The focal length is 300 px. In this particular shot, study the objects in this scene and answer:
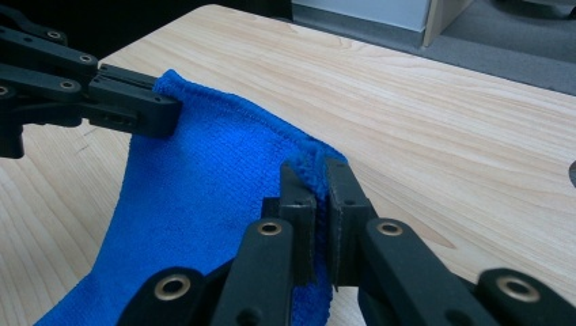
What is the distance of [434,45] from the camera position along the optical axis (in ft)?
4.442

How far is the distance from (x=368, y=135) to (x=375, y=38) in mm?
1403

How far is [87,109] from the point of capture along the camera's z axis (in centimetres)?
13.2

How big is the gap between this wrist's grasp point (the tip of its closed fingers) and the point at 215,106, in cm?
6.5

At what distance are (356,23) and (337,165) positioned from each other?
1.594 meters

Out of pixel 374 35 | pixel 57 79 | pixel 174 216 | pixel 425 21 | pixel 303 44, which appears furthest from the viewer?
pixel 374 35

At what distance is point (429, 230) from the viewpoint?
19.2cm

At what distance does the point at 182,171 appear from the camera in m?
0.154

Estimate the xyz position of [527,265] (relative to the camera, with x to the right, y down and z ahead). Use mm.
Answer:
(140, 60, 170)

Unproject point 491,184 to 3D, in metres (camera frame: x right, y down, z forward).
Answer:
(0.144, 0.015, 0.208)

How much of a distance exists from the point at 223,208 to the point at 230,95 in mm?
54

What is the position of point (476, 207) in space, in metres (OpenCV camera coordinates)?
(0.127, 0.030, 0.198)

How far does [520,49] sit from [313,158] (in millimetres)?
1576

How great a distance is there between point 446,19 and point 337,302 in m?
1.584

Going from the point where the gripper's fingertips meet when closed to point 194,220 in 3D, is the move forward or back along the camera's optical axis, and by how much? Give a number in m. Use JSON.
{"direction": "forward", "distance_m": 0.037}

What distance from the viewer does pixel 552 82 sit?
43.01 inches

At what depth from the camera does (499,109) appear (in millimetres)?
253

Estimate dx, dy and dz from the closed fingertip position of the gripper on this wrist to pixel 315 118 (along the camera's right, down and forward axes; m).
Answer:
(0.018, -0.048, 0.165)

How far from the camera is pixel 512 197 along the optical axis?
0.651ft

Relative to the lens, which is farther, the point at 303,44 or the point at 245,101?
the point at 303,44

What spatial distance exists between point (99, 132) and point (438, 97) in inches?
13.50

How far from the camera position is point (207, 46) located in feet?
1.319

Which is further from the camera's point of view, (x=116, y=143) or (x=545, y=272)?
(x=116, y=143)

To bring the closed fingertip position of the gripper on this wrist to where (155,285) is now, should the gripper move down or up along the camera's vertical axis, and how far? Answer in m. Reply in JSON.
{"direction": "down", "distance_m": 0.016}

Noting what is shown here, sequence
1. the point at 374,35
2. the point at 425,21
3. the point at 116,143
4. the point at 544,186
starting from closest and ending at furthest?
the point at 544,186 → the point at 116,143 → the point at 425,21 → the point at 374,35

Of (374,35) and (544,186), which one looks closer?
(544,186)

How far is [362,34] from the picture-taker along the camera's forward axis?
4.951 ft
